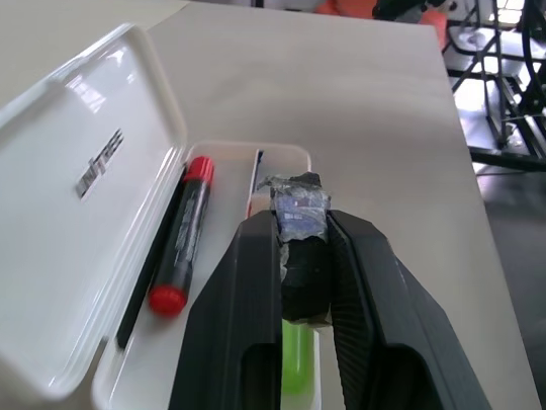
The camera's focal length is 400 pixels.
Query: What's the camera's distance to pixel column 298, row 177? Tell me briefly.
Result: Pixel column 298, row 177 is at a depth of 11.6 centimeters.
Query: Estimate the distance that separates pixel column 241, row 89 and pixel column 50, row 108. Use a full sentence.
Result: The segment joining pixel column 241, row 89 and pixel column 50, row 108 has a length of 22.9 centimeters.
Query: quick q: pixel column 112, row 339 under 30 centimeters from the cam? Return a boolean.
Result: true
